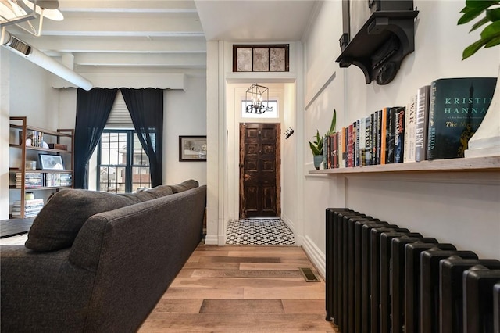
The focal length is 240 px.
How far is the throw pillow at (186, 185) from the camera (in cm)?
298.8
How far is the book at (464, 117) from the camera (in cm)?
68.2
